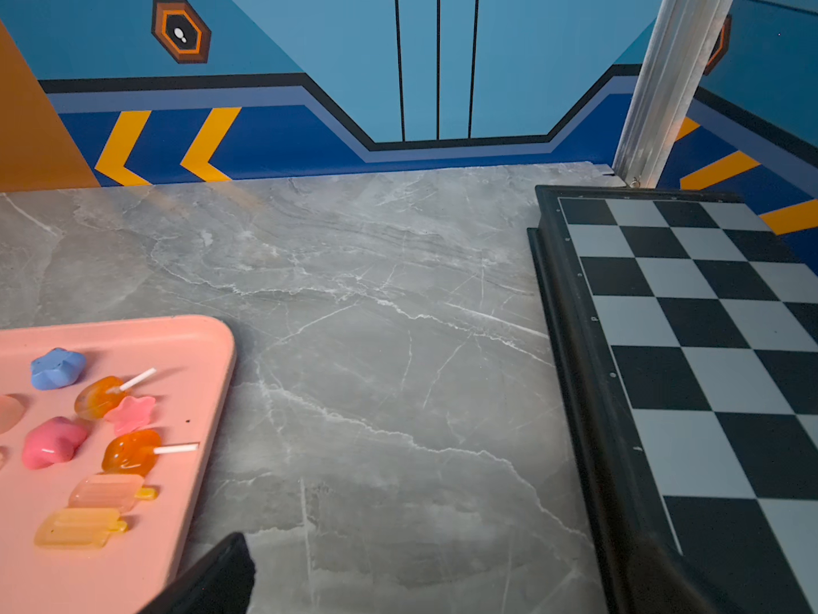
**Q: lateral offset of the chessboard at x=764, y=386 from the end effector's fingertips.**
0.147 m to the right

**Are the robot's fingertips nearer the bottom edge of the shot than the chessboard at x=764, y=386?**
yes

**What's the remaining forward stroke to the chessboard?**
0.086 m

